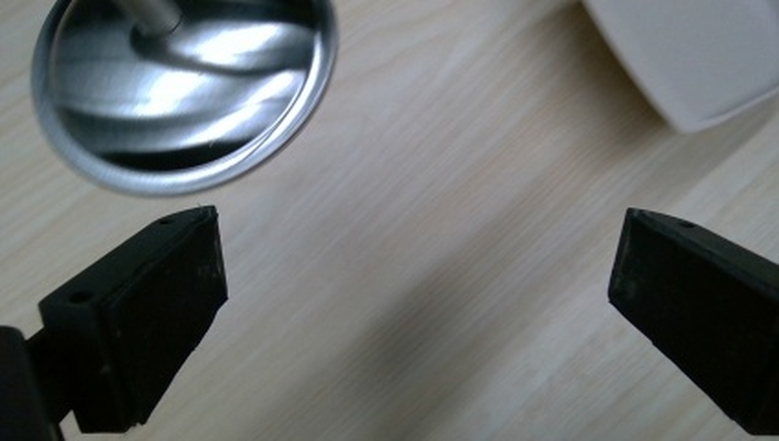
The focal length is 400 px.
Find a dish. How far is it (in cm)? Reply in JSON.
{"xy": [182, 83], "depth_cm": 18.3}
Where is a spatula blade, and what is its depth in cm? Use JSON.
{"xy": [697, 56], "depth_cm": 17.6}
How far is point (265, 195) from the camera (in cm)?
17.3
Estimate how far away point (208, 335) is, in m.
0.161
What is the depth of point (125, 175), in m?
0.176
